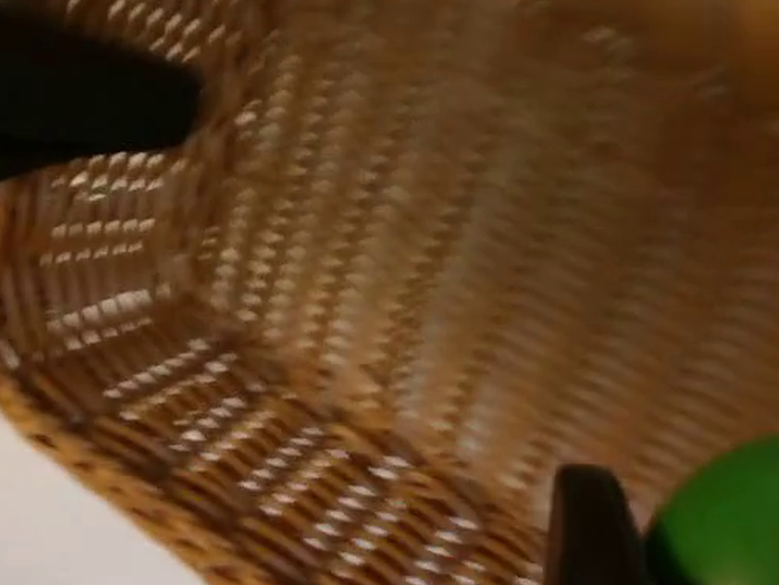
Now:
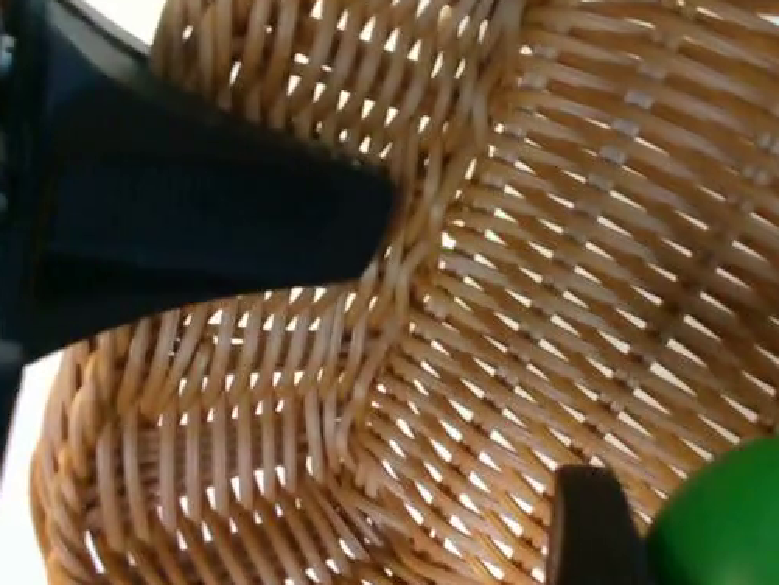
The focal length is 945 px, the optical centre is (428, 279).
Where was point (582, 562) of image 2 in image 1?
on the gripper
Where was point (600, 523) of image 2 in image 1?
on the gripper
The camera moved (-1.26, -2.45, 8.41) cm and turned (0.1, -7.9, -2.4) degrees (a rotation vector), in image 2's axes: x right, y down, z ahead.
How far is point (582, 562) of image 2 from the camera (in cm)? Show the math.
Same point in image 1: it moves with the camera, so can't triangulate
Depth by eye: about 9.3 cm
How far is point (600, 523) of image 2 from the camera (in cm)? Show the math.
Same point in image 1: it moves with the camera, so can't triangulate
Depth by eye: about 10.0 cm
